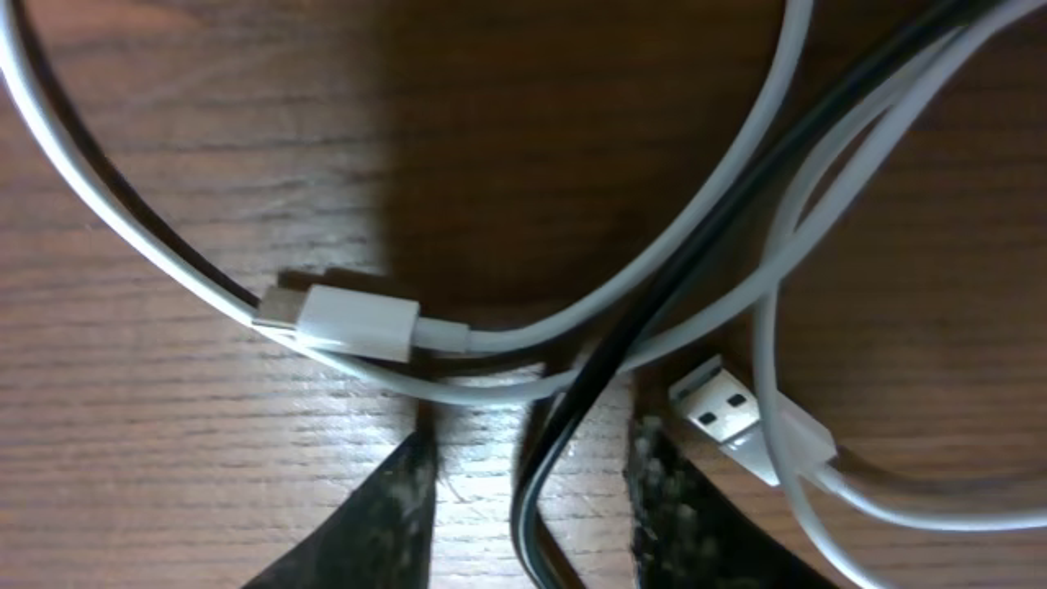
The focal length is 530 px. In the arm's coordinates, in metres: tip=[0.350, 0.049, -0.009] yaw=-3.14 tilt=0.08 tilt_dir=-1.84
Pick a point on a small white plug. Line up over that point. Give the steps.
Small white plug: pixel (714, 401)
Where the gripper would land: (517, 483)
Gap right in the picture ≈ 0.032 m
Gap up in the picture ≈ 0.018 m
Picture right, in the arm's axes = (cos(yaw), sin(yaw)) = (cos(-3.14), sin(-3.14)) = (-1.000, -0.002)
Picture up, in the arm's axes = (-sin(yaw), cos(yaw)) = (0.002, -1.000)
Move = gap right × picture right + gap up × picture up = 0.032 × (-1.000, -0.002) + 0.018 × (0.002, -1.000) = (-0.032, -0.018) m
Goal = tip + move = (0.350, 0.049) + (-0.032, -0.018) = (0.318, 0.031) m
Distance to move = √((-0.032)² + (-0.018)²) = 0.037 m
Lined up before moving (within 0.02 m)? 0.037 ≥ 0.02, so no
